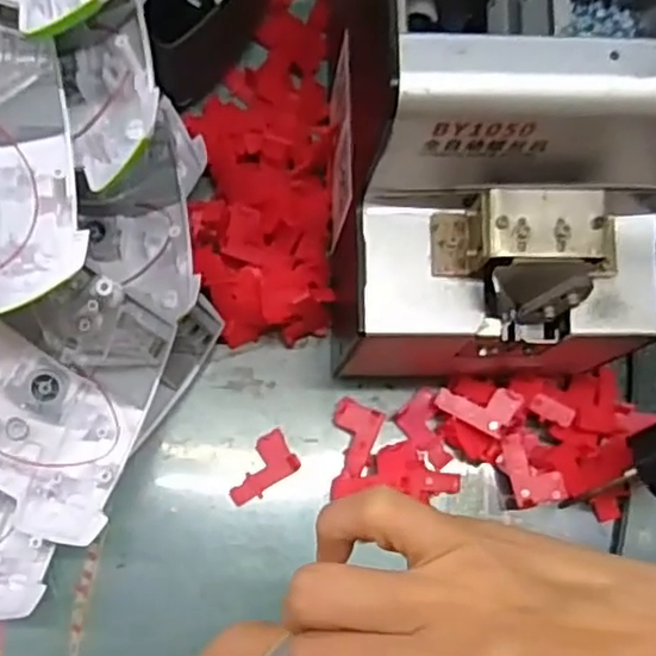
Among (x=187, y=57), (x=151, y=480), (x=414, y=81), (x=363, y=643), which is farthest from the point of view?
(x=187, y=57)

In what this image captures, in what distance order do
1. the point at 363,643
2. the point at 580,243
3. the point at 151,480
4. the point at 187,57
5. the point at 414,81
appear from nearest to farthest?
the point at 363,643 < the point at 414,81 < the point at 580,243 < the point at 151,480 < the point at 187,57

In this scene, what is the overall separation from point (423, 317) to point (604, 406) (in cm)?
10.0

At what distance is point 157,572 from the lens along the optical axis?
0.329 meters

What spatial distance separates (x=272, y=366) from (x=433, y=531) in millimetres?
197

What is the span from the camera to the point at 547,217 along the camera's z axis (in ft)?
0.947

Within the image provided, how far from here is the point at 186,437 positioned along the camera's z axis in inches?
13.84

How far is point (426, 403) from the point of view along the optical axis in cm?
36.8

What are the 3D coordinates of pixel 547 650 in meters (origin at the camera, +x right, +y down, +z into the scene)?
(0.051, 0.076, 0.164)

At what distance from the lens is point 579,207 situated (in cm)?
29.0

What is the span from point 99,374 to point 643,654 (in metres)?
0.227

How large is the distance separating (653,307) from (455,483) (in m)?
0.117

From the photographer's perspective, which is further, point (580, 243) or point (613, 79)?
point (580, 243)

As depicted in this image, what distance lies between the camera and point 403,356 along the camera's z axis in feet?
1.212

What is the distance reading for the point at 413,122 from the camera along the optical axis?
260mm

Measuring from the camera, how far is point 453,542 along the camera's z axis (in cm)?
18.2

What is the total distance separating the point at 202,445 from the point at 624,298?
0.195m

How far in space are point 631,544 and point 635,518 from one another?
0.014 meters

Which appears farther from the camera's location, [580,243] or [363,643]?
[580,243]

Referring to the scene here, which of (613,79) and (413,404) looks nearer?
(613,79)

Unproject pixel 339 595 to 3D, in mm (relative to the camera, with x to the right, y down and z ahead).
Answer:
(3, 65, 169)

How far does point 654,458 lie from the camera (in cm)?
32.6

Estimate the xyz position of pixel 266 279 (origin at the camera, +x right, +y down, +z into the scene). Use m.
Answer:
(-0.030, -0.020, 0.360)
